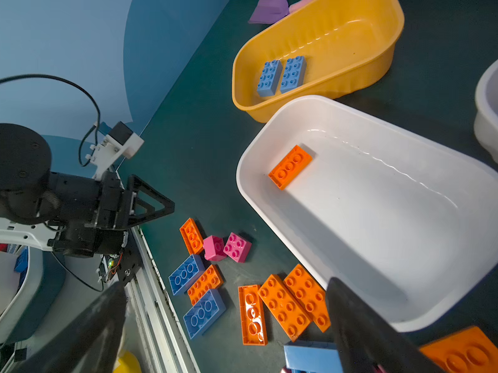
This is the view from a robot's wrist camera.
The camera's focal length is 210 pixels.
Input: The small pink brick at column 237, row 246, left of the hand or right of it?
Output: Right
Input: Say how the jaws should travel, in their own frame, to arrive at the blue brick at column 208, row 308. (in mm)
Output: 18 millimeters left, 227 millimeters down, 133 millimeters forward
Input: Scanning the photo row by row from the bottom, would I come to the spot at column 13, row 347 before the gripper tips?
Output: Yes
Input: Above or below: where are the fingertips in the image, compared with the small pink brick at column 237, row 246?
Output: Below
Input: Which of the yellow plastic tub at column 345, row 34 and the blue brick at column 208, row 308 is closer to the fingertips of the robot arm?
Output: The blue brick
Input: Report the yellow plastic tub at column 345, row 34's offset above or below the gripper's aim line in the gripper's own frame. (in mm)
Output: 124 millimeters up
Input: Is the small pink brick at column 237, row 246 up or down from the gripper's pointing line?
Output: Down
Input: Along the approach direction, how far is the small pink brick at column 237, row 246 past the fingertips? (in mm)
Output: Approx. 176 millimeters
